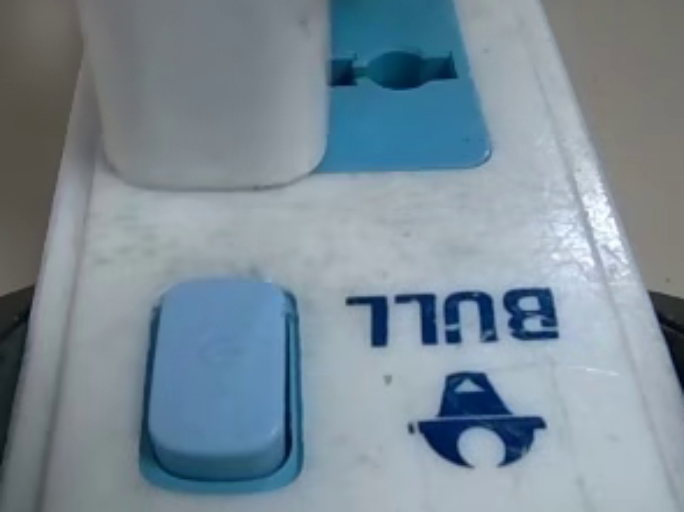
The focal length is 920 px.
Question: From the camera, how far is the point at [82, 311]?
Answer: Around 8.0 centimetres.

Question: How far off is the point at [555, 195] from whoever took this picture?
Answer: It's 9.3 centimetres away.

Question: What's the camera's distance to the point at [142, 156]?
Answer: The point at [142, 156] sits about 8.7 centimetres away.

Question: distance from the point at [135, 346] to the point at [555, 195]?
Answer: Approximately 4.3 centimetres.

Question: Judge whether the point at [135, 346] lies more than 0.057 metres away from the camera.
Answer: yes

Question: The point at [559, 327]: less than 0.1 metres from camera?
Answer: yes

